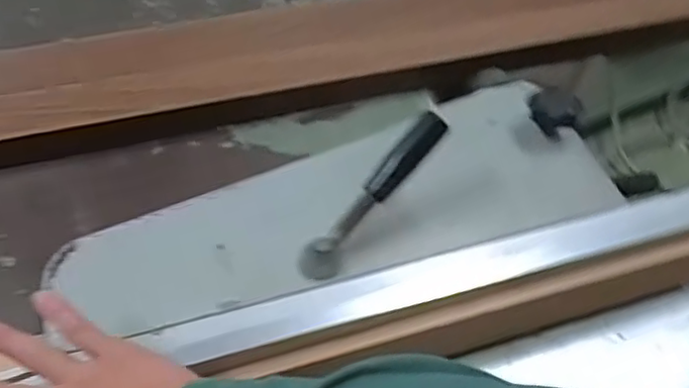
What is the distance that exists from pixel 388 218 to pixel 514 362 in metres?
0.15

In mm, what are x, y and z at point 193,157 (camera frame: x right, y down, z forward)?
(-149, -36, 644)

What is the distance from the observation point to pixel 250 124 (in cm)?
67.1

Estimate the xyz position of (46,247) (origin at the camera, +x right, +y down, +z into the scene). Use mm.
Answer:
(-265, 47, 574)

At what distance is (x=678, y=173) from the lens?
1.85 m

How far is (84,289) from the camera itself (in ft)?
1.58

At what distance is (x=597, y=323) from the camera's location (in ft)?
1.83

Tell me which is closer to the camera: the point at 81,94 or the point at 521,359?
the point at 521,359

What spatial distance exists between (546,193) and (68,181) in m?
0.44

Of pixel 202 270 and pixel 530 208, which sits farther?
pixel 530 208

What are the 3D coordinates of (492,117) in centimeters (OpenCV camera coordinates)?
(13.6, -7.0, 61.0)

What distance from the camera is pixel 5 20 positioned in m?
0.75

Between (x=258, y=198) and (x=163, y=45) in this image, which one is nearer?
(x=258, y=198)

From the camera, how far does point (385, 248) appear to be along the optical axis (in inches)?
21.09

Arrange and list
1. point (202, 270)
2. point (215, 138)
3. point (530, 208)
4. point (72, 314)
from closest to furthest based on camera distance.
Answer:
point (72, 314)
point (202, 270)
point (530, 208)
point (215, 138)

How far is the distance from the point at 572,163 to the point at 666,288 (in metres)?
0.14

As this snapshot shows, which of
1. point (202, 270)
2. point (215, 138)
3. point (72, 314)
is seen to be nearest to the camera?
point (72, 314)

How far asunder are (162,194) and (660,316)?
457 millimetres

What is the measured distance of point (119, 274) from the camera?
1.613 ft

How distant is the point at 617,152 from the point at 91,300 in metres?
1.62

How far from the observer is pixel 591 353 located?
0.54 m

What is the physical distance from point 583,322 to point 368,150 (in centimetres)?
24.0

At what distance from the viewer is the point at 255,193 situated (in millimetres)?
550
